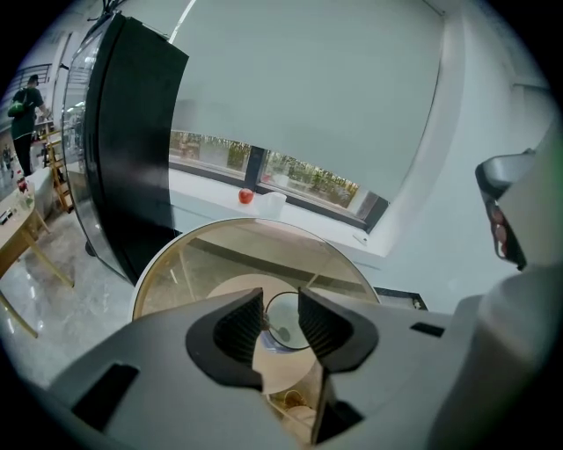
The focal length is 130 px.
Euclidean point column 184, row 196–point column 269, row 225 (cm)	50
point column 184, row 196/point column 328, row 210 farther from lens	point column 328, row 210
point column 299, row 132 camera distance (cm)	60
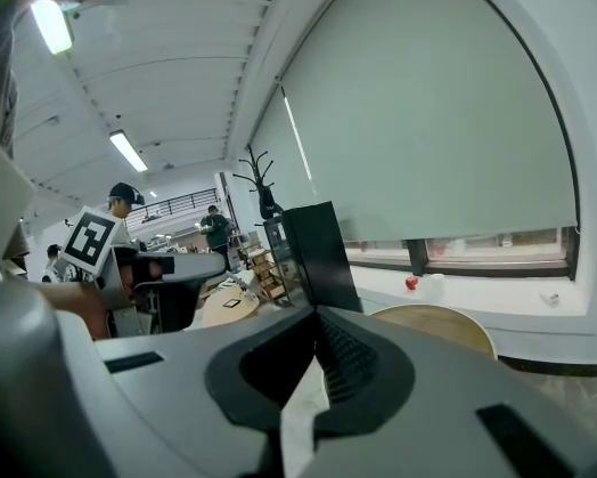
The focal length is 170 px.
Euclidean the table located at column 441, row 330–point column 258, row 268 (cm)	240
point column 199, row 172/the table located at column 441, row 330 farther from lens	point column 199, row 172
point column 164, row 205 camera distance (cm)	589
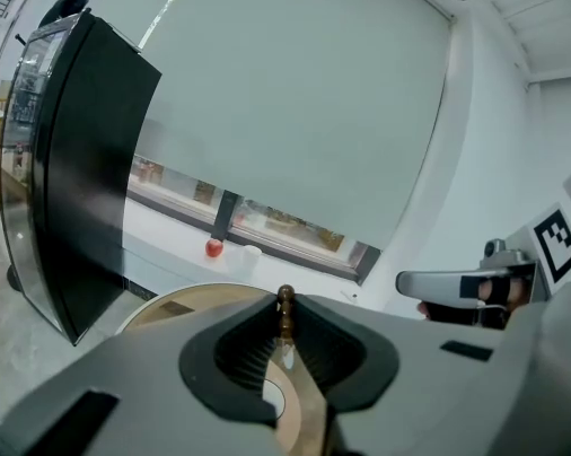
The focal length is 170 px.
Euclidean the white container located at column 248, row 254–the drawn pale blind located at column 296, row 95 (cm)	76
point column 377, row 300/the drawn pale blind located at column 296, row 95 farther from lens	point column 377, row 300
the white container located at column 248, row 254 camera distance (cm)	74
